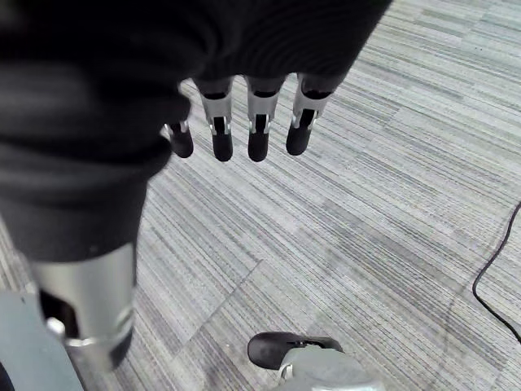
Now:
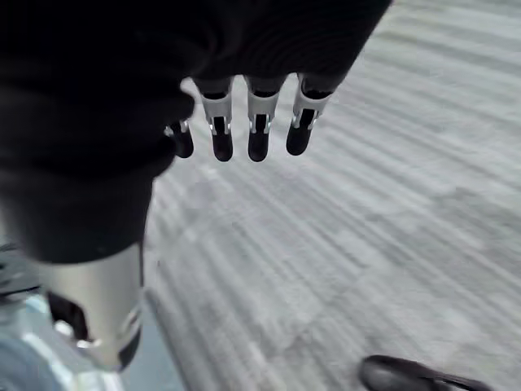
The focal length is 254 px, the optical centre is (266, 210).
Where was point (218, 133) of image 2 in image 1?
on the gripper
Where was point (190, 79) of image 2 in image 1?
on the gripper
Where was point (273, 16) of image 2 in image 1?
on the gripper
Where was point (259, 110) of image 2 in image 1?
on the gripper
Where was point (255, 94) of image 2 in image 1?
on the gripper
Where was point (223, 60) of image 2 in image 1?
on the gripper
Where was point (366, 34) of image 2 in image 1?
on the gripper
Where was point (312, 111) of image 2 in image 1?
on the gripper
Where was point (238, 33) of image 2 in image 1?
on the gripper
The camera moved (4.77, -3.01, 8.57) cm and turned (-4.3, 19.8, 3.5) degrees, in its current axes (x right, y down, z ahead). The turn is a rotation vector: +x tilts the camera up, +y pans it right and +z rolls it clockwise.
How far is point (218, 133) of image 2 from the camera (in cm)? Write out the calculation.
In image 1: it moves with the camera, so can't triangulate
Depth by eye ≈ 16.3 cm
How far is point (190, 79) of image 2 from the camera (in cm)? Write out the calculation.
In image 1: it moves with the camera, so can't triangulate
Depth by eye ≈ 8.7 cm
